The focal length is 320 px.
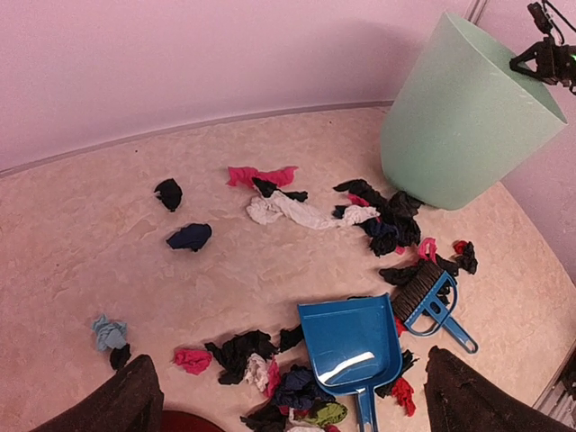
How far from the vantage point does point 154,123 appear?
0.546 m

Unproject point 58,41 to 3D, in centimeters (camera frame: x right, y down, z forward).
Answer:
(-33.8, -25.7, 33.1)

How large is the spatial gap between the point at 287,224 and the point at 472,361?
349 mm

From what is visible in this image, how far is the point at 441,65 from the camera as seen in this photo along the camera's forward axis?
34.3 cm

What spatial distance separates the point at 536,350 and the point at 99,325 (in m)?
0.669

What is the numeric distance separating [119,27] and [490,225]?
2.465 feet

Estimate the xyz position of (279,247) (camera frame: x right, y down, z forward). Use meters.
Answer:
(-0.013, 0.042, 0.440)

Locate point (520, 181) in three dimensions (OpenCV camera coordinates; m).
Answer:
(0.603, -0.092, 0.673)

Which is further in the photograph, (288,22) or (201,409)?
(288,22)

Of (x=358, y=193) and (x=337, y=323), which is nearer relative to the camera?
(x=337, y=323)

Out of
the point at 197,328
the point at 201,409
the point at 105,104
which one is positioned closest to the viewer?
the point at 201,409

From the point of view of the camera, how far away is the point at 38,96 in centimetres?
37.7

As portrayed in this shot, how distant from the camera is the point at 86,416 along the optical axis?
6.2 cm

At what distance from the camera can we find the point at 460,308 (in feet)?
1.414

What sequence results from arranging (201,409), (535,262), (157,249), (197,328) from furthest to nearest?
(535,262) > (157,249) > (197,328) > (201,409)

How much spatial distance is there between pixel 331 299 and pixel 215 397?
0.633 ft

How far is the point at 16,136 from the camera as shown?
15.77 inches

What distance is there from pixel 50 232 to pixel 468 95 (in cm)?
59.3

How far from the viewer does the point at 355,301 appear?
380 mm

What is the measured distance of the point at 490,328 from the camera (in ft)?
1.366

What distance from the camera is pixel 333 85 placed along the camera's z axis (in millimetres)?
672

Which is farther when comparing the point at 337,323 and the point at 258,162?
the point at 258,162

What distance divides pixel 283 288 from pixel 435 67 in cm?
35.3
